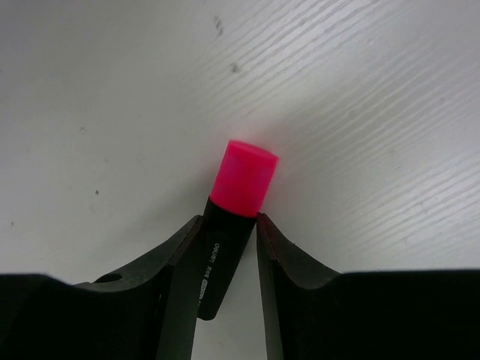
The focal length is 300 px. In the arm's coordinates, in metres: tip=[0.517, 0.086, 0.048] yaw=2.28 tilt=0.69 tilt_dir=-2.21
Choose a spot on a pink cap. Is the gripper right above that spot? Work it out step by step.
Pink cap: at (241, 180)
Going straight down, the gripper lands at: (231, 220)
Offset right in the picture ≈ 0.007 m
Offset up in the picture ≈ 0.022 m
Picture right, in the arm's axes = (cos(yaw), sin(yaw)) = (cos(2.28), sin(2.28)) = (-0.651, 0.759)
Picture up, in the arm's axes = (-sin(yaw), cos(yaw)) = (-0.759, -0.651)
Move = offset right · picture right + offset up · picture up = 0.007 · (-0.651, 0.759) + 0.022 · (-0.759, -0.651) = (-0.021, -0.009) m
New position = tip + move = (0.517, 0.086) + (-0.021, -0.009) = (0.496, 0.077) m
Distance to move = √((-0.021)² + (-0.009)²) = 0.023 m
Lined up (within 0.02 m)? 0.023 ≥ 0.02, so no
